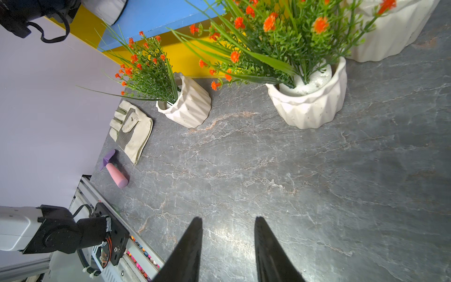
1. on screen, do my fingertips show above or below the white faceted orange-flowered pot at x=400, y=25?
The fingertips appear below the white faceted orange-flowered pot at x=400, y=25 in the camera image.
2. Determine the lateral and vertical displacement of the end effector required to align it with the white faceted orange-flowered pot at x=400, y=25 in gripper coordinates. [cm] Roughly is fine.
Aligning the claw with the white faceted orange-flowered pot at x=400, y=25 in the gripper's frame takes 18 cm right and 11 cm up.
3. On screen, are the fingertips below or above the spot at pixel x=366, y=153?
The fingertips appear below the spot at pixel x=366, y=153 in the 2D image.
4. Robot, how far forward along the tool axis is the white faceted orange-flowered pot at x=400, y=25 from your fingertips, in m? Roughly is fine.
The white faceted orange-flowered pot at x=400, y=25 is 0.14 m ahead.
